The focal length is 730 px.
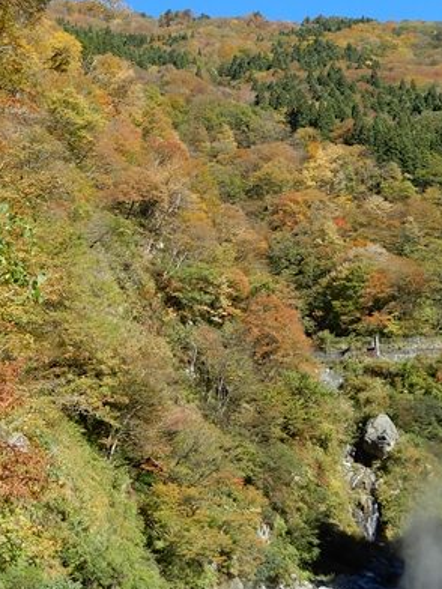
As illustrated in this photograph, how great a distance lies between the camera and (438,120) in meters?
72.6

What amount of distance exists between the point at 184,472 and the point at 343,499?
582 inches

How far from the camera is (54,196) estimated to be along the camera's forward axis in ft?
87.1

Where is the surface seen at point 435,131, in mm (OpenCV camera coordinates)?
(20995, -16006, 68955)

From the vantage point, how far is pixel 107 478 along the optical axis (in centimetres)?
2400

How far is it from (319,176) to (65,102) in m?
32.8

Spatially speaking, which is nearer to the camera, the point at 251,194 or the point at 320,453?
the point at 320,453

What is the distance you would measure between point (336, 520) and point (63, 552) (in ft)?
62.1

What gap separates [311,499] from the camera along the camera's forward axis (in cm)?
3510

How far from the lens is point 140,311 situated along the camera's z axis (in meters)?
31.8

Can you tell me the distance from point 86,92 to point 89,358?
22390 millimetres

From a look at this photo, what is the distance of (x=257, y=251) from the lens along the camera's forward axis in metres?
47.6

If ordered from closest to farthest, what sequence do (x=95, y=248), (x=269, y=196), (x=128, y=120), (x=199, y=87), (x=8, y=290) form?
(x=8, y=290) → (x=95, y=248) → (x=128, y=120) → (x=269, y=196) → (x=199, y=87)

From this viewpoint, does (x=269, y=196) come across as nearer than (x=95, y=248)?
No

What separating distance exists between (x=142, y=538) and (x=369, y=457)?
19969mm

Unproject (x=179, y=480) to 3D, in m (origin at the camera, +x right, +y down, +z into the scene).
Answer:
(-1.39, 6.46, 26.09)

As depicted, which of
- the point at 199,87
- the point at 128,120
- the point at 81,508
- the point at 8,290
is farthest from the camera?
the point at 199,87

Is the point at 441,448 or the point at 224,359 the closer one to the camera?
the point at 224,359

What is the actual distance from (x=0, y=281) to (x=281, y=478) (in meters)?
28.4

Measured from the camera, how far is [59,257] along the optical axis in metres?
21.2

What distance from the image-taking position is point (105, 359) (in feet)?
72.2

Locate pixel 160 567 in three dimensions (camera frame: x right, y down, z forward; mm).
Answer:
(-1923, 8843, 24480)

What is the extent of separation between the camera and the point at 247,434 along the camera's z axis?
110 ft
